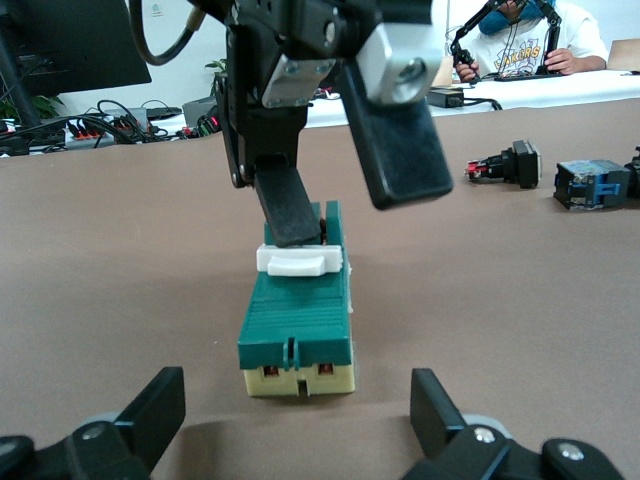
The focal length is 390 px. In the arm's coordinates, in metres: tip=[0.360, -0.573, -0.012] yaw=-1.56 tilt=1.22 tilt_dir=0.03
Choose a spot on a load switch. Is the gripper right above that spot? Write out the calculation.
Load switch: pixel (297, 317)
Where the gripper would land: (298, 390)
Offset right in the image ≈ 0.003 m
Offset up in the image ≈ 0.007 m
Image right, in the arm's axes = (cos(yaw), sin(yaw)) = (cos(-1.56), sin(-1.56)) = (0.011, -1.000)
Image up, in the arm's axes = (-sin(yaw), cos(yaw)) = (1.000, 0.011)
Move = offset right × image right + offset up × image up = 0.003 × (0.011, -1.000) + 0.007 × (1.000, 0.011) = (0.007, -0.003) m
Goal = tip + move = (0.360, -0.573) + (0.007, -0.003) = (0.367, -0.576) m
Length of the move = √(0.007² + (-0.003)²) = 0.008 m
Lined up (within 0.02 m)? 0.008 < 0.02, so yes
